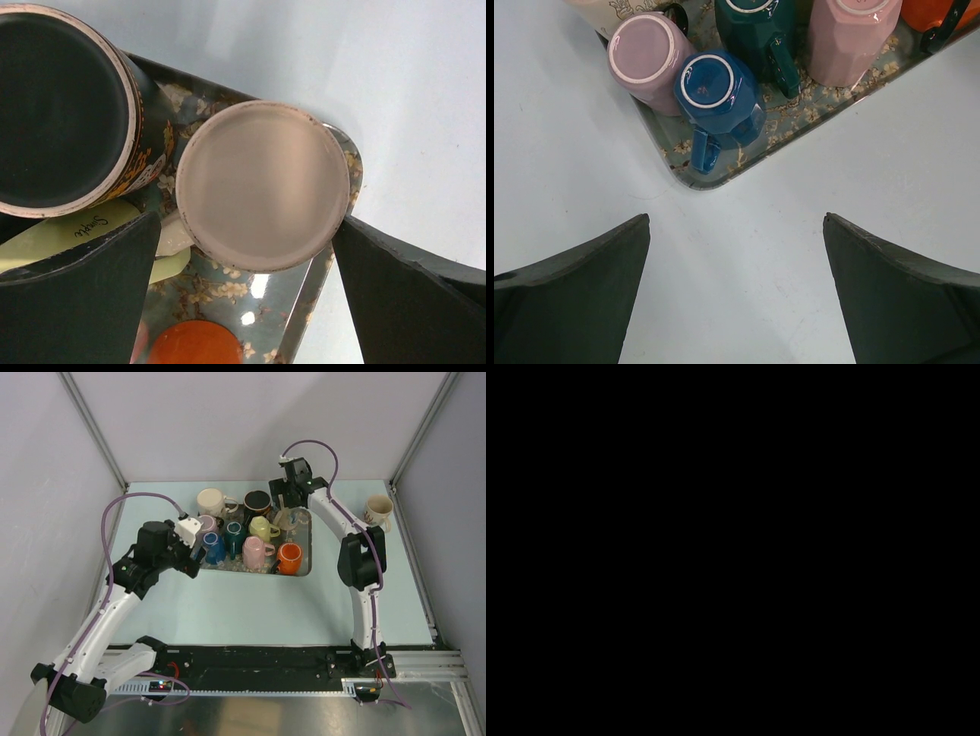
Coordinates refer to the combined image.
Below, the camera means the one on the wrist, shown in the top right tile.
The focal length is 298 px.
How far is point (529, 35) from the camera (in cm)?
42.4
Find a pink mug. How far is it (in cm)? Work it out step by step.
Location: (647, 57)
Edge pixels: (629, 92), (681, 32)
Size in the image = √((681 - 629)² + (92 - 32)²) = 79 px
True size ≈ 8.0 cm
Distance from the camera = focal length × true size / size in the image = 298 × 8.0 / 79 = 30.2 cm
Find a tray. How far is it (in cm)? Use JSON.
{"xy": [756, 155], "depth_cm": 35.5}
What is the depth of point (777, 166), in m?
0.35
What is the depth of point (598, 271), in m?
0.10
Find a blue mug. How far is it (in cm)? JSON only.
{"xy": [715, 91], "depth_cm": 25.1}
